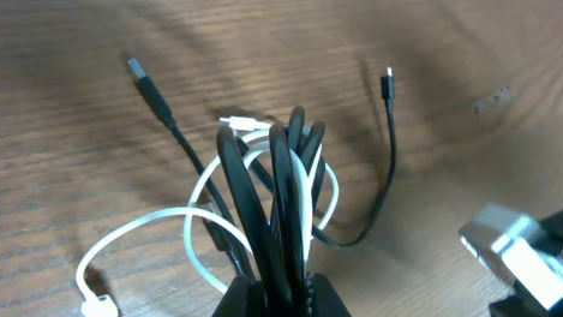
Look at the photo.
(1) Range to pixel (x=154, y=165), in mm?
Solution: About 240 millimetres.
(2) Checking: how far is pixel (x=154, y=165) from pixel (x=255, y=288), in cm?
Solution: It comes to 17.1 centimetres.
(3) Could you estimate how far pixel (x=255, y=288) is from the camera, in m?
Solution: Roughly 0.087 metres.
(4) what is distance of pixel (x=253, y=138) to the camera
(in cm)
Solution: 27.2 centimetres.
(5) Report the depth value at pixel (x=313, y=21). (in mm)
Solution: Roughly 314 millimetres from the viewpoint.
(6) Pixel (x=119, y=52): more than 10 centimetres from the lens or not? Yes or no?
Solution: yes
